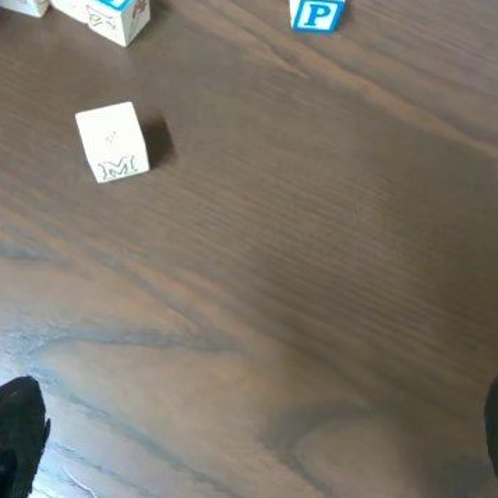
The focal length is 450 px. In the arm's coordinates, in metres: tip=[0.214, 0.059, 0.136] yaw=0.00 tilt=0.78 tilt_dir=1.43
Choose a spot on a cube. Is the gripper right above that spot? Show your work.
Cube: pixel (120, 21)
Going straight down, the gripper lands at: (219, 406)
Offset right in the image ≈ -0.069 m
Offset up in the image ≈ 0.215 m
Image right, in the arm's axes = (cos(yaw), sin(yaw)) = (cos(0.00), sin(0.00)) = (1.000, 0.000)
Image up, in the arm's axes = (-sin(yaw), cos(yaw)) = (0.000, 1.000)
Move = offset right · image right + offset up · image up = -0.069 · (1.000, 0.000) + 0.215 · (0.000, 1.000) = (-0.069, 0.215) m
Target = tip + move = (0.214, 0.059) + (-0.069, 0.215) = (0.145, 0.274) m
Length of the move = √((-0.069)² + 0.215²) = 0.226 m
Lined up (within 0.02 m)? 0.226 ≥ 0.02, so no
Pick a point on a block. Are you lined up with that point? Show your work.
Block: pixel (109, 126)
Going straight down, the gripper lands at: (219, 406)
Offset right in the image ≈ -0.066 m
Offset up in the image ≈ 0.139 m
Image right, in the arm's axes = (cos(yaw), sin(yaw)) = (cos(0.00), sin(0.00)) = (1.000, 0.000)
Image up, in the arm's axes = (-sin(yaw), cos(yaw)) = (0.000, 1.000)
Move = offset right · image right + offset up · image up = -0.066 · (1.000, 0.000) + 0.139 · (0.000, 1.000) = (-0.066, 0.139) m
Target = tip + move = (0.214, 0.059) + (-0.066, 0.139) = (0.148, 0.198) m
Length of the move = √((-0.066)² + 0.139²) = 0.154 m
Lined up (within 0.02 m)? 0.154 ≥ 0.02, so no
